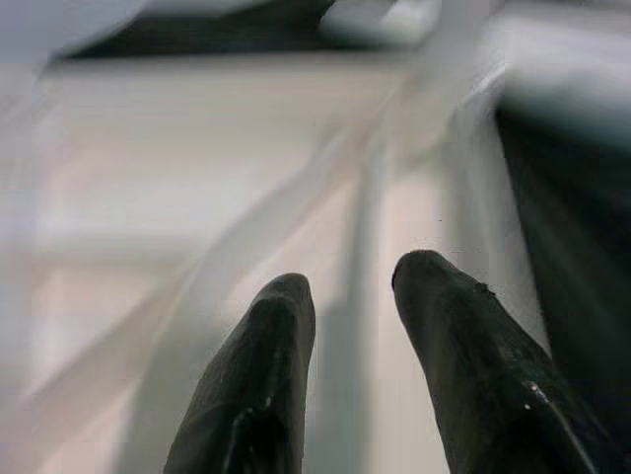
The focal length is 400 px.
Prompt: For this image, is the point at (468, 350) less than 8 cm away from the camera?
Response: yes

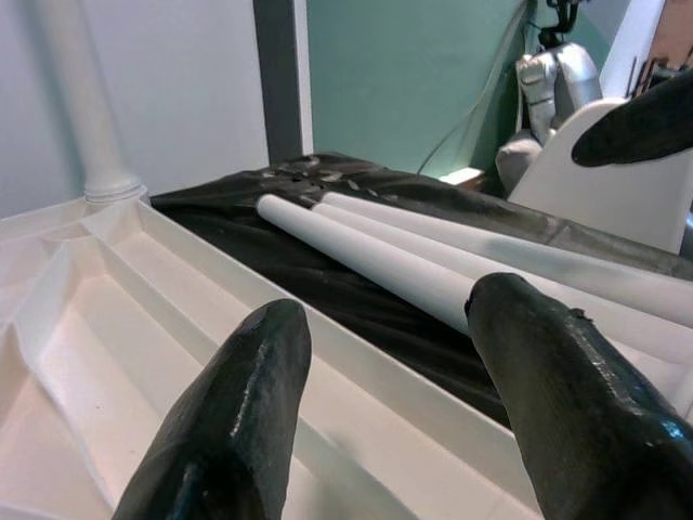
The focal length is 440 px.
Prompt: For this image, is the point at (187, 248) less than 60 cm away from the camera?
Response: yes

